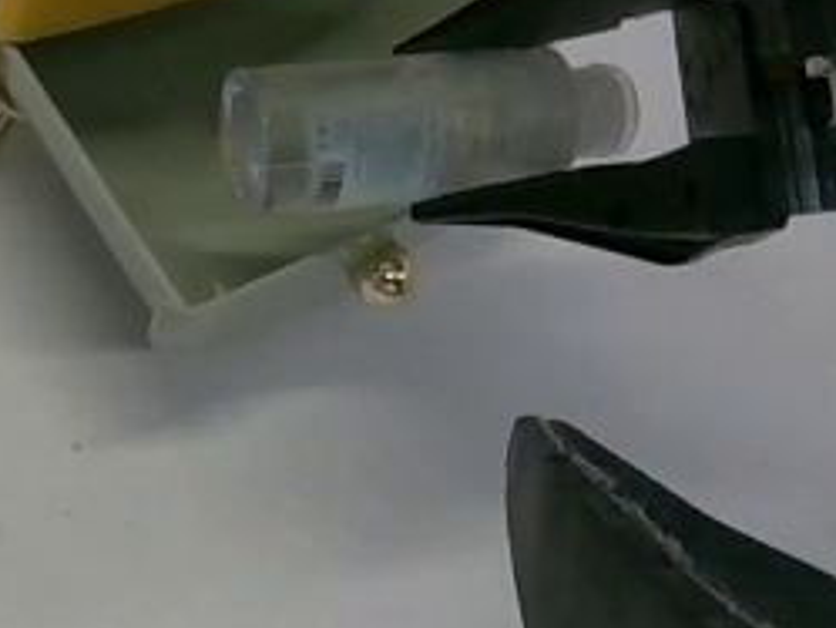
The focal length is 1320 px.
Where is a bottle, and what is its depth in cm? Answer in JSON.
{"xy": [334, 136], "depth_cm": 34.0}
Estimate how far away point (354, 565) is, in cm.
44.8
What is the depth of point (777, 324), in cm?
62.6
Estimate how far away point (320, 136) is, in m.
0.339
